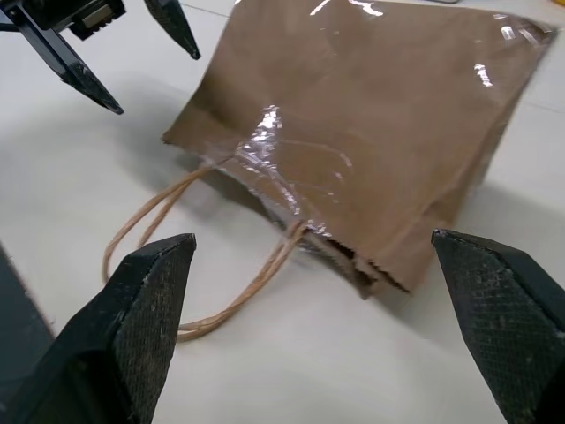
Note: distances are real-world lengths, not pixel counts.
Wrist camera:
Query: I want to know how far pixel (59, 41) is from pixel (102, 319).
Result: Approximately 0.197 meters.
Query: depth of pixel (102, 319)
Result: 0.060 meters from the camera.
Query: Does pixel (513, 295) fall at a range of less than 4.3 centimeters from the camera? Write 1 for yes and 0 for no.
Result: 0
